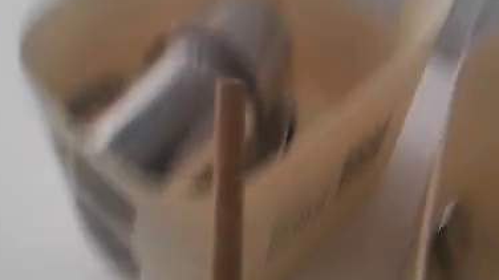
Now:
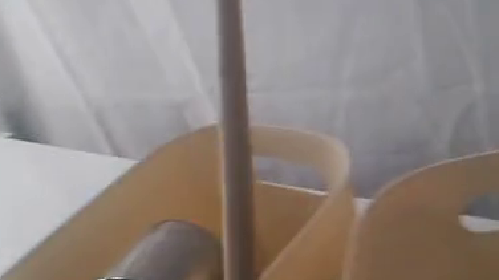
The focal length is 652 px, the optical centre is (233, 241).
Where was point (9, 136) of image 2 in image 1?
out of view
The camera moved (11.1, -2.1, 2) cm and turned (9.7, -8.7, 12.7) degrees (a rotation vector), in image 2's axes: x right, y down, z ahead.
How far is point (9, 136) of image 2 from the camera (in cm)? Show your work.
In image 1: out of view, so can't triangulate
Depth ≈ 106.4 cm
